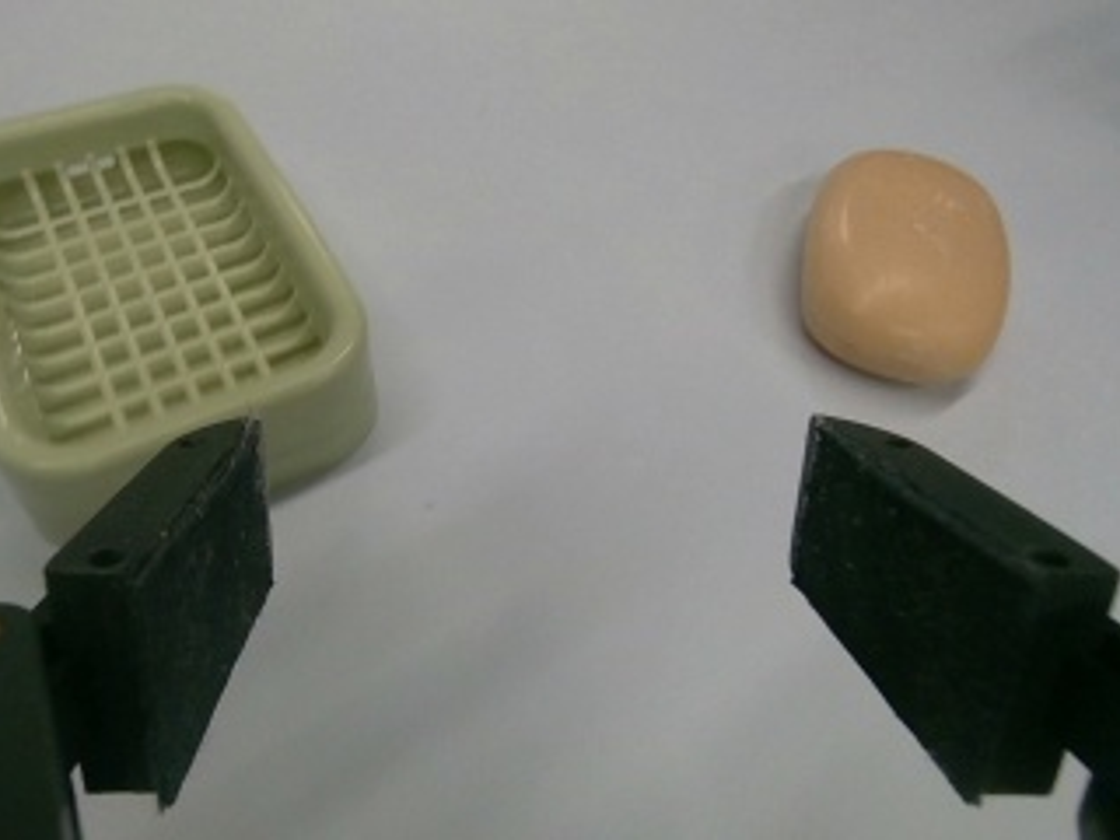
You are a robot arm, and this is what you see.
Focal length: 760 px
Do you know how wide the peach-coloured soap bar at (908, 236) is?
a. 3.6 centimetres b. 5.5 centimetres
b.
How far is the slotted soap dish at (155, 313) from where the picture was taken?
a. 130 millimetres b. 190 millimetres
b.
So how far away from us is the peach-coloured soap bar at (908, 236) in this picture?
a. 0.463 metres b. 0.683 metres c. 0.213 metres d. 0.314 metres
c.
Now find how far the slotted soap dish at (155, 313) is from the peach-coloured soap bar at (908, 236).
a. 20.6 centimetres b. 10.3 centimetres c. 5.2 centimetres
a.
